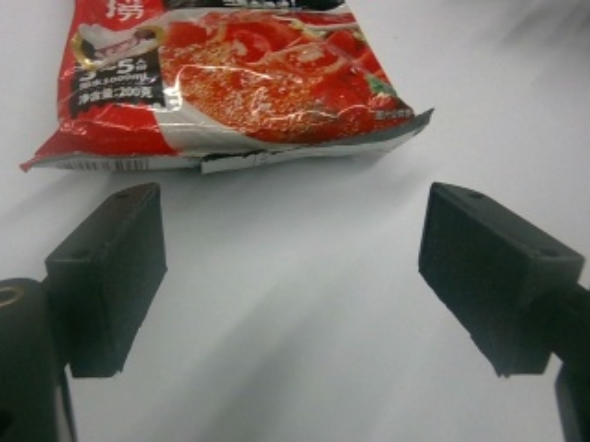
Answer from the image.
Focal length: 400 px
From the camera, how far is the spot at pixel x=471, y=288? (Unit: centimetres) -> The spot at pixel x=471, y=288 lies at roughly 8.9 cm from the camera.
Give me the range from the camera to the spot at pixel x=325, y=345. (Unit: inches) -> The range from the camera to the spot at pixel x=325, y=345 is 5.4 in.
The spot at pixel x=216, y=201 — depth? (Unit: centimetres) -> Along the camera's viewing axis, the spot at pixel x=216, y=201 is 16.0 cm out.
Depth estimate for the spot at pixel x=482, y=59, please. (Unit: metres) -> From the lens, the spot at pixel x=482, y=59 is about 0.261 m away.
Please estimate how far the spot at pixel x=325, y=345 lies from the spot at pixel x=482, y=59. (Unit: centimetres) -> The Euclidean distance from the spot at pixel x=325, y=345 to the spot at pixel x=482, y=59 measures 21.8 cm.
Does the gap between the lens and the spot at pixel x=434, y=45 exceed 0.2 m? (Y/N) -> Y
